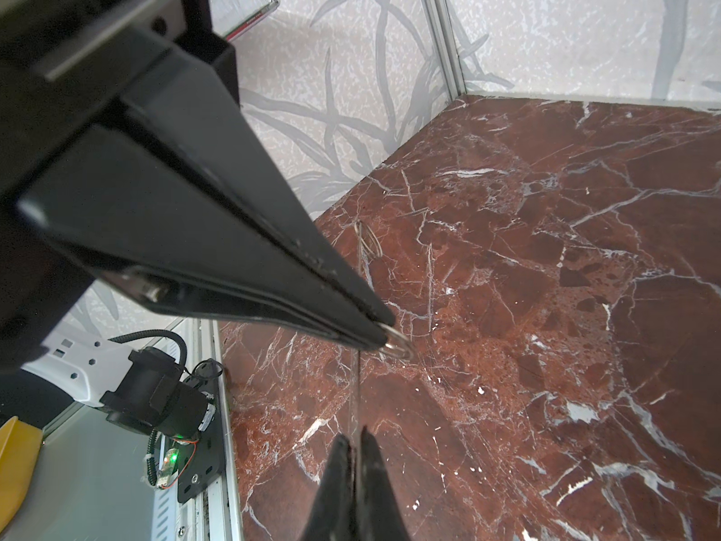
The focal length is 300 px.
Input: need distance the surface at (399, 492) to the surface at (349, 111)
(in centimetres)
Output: 65.4 cm
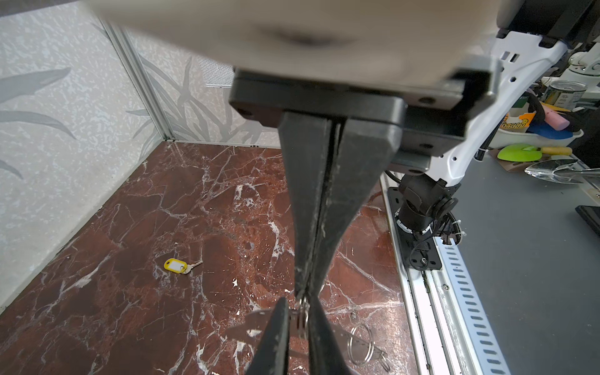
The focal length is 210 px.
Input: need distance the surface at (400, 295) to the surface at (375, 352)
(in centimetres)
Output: 10.5 cm
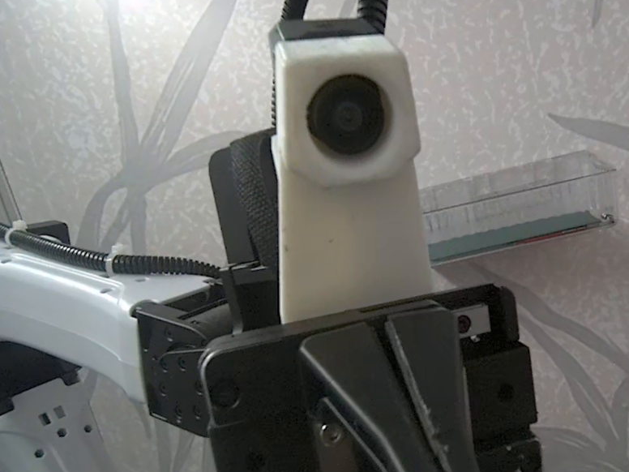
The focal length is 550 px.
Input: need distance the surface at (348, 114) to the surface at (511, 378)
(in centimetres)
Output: 9.4 cm
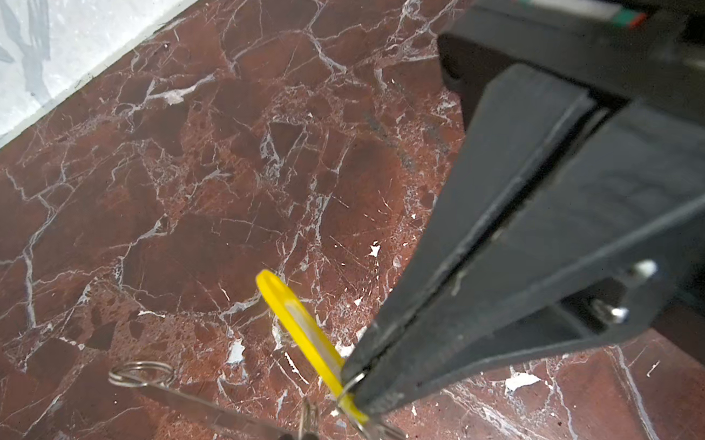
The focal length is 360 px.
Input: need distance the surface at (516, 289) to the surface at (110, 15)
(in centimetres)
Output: 56.6 cm
